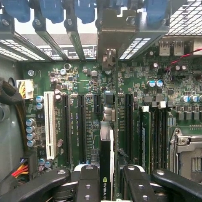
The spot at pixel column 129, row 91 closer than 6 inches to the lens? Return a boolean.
False

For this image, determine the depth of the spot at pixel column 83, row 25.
4.2 inches.

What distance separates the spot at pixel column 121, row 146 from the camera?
8.7 inches.

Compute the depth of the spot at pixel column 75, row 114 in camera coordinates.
8.6 inches.

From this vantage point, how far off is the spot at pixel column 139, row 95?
8.7 inches.

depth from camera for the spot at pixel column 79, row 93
8.6 inches.

